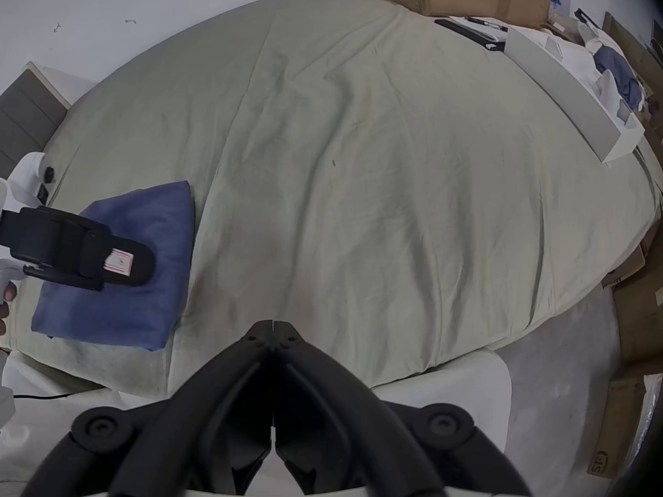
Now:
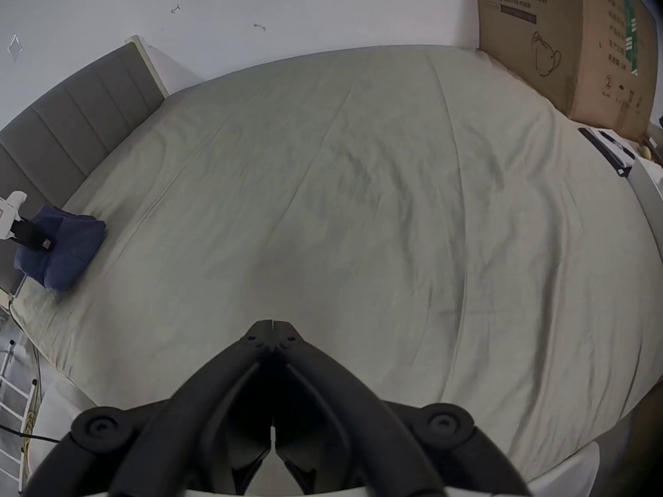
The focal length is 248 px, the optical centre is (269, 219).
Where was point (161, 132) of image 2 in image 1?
[60, 143]
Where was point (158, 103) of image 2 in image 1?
[61, 116]
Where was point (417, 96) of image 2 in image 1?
[242, 42]
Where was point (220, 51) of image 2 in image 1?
[103, 53]
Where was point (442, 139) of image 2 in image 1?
[242, 73]
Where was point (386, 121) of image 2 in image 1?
[202, 75]
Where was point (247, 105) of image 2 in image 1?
[115, 98]
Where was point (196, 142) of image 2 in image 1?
[78, 143]
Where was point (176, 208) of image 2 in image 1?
[61, 199]
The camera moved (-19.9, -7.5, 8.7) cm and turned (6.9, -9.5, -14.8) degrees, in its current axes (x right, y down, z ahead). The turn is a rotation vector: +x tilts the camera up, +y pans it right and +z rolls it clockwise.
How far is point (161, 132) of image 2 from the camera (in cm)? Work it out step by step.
Same point in image 1: (60, 143)
Lens distortion: too large to triangulate
Depth by eye ≈ 71.4 cm
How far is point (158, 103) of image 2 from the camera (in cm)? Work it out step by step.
Same point in image 1: (61, 116)
Lens distortion: too large to triangulate
Depth by eye ≈ 107.2 cm
